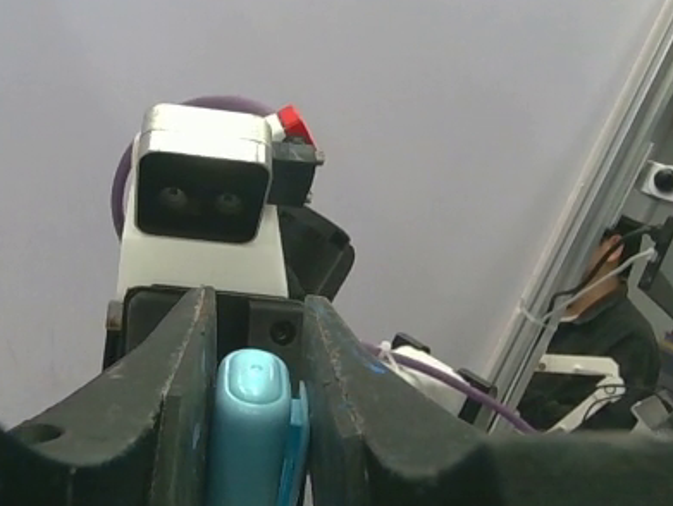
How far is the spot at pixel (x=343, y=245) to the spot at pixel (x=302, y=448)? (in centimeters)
I get 17.7 cm.
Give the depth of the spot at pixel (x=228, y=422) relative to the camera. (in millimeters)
I'd say 121 mm.
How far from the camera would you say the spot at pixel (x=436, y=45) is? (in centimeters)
I'd estimate 69.7 cm.
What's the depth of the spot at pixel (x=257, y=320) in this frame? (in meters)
It's roughly 0.213 m from the lens.
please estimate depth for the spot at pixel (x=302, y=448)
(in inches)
5.0 in or so.
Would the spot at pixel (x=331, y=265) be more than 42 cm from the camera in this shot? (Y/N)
N
